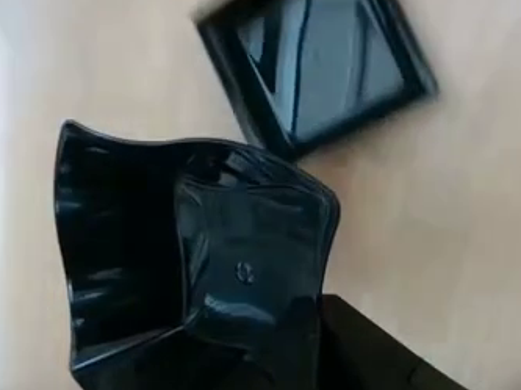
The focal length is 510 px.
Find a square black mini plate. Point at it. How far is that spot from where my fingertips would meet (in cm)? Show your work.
Where the fingertips would meet: at (298, 317), depth ≈ 11.0 cm
Square black mini plate: at (312, 44), depth ≈ 16.6 cm
Forward = object depth − fingertip depth = 16.6 − 11.0 = 5.6 cm
Right of the fingertips ≈ 1.0 cm
Down from the fingertips ≈ -8.0 cm
Straight-line distance = √(forward² + right² + down²) = √(5.6² + 1.0² + (-8.0)²) = 9.8 cm
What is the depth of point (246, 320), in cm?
12.7
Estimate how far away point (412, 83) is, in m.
0.157
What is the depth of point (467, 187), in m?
0.162
